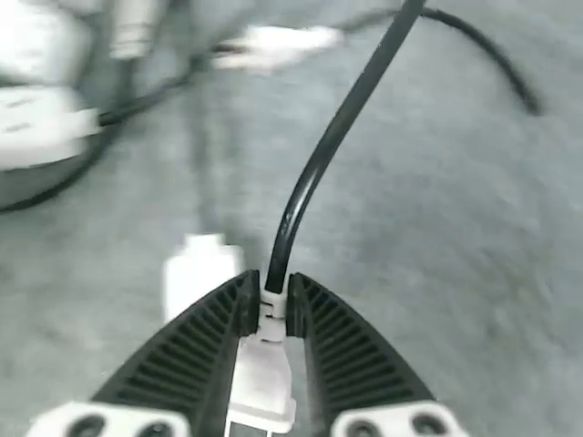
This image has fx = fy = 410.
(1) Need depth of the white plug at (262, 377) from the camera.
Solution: About 13.6 centimeters from the camera.
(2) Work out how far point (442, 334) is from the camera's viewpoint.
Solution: About 21.3 centimeters from the camera.
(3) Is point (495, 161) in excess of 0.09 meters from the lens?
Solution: yep
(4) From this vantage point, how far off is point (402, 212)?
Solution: It's 21.1 centimeters away.
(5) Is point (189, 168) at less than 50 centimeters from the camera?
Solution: yep
